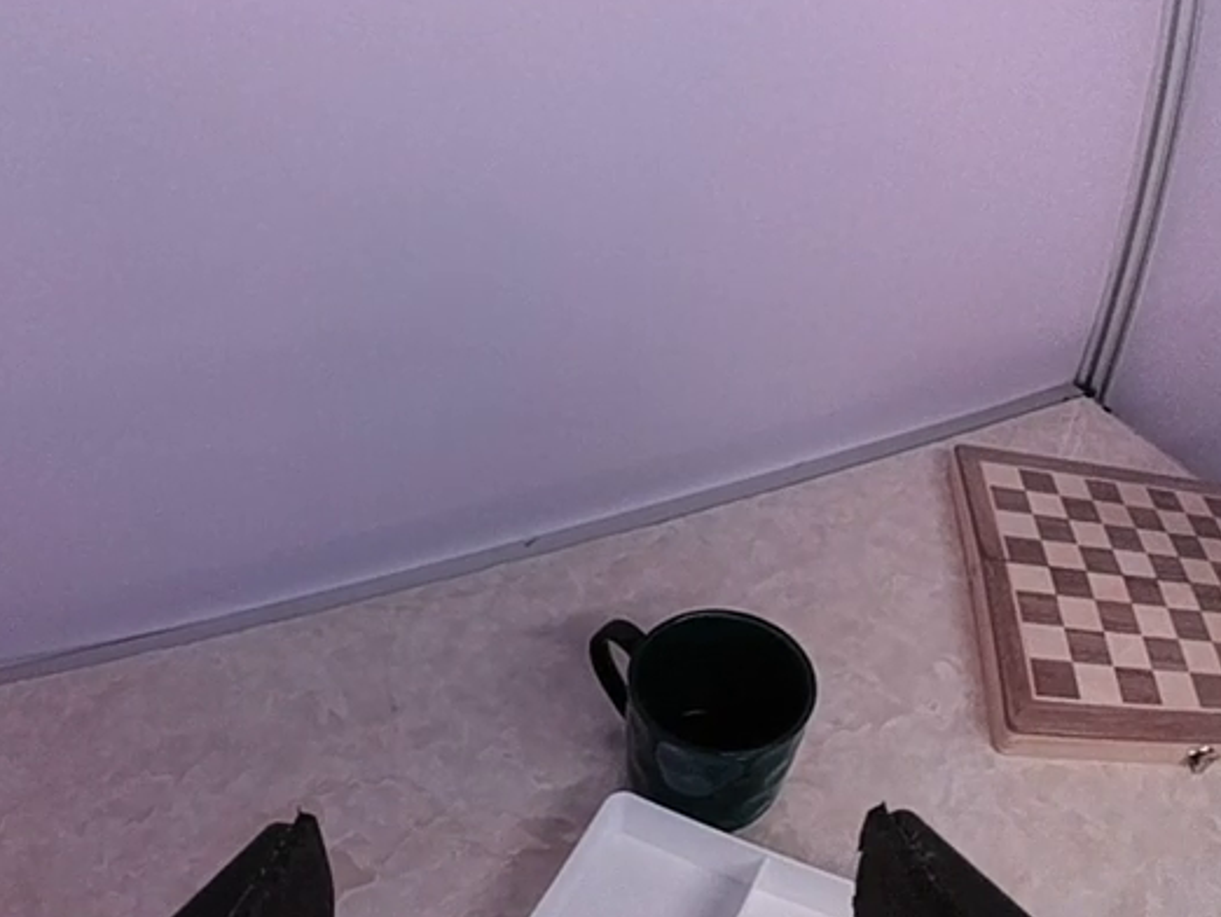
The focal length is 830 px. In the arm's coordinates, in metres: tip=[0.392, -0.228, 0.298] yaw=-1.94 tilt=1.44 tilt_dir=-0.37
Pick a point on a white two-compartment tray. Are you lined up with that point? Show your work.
White two-compartment tray: at (658, 899)
Going straight down, the gripper lands: below the picture
Error right in the picture: about 0.036 m
Error up in the picture: about 0.128 m
Picture right, in the arm's axes = (cos(yaw), sin(yaw)) = (cos(-1.94), sin(-1.94)) = (-0.361, -0.933)
Picture up, in the arm's axes = (-sin(yaw), cos(yaw)) = (0.933, -0.361)
Move = error right * picture right + error up * picture up = 0.036 * (-0.361, -0.933) + 0.128 * (0.933, -0.361) = (0.106, -0.080) m
New position = tip + move = (0.392, -0.228) + (0.106, -0.080) = (0.498, -0.308) m
Length of the move = sqrt(0.106^2 + (-0.080)^2) = 0.133 m
Lined up (within 0.02 m)? 0.133 >= 0.02, so no
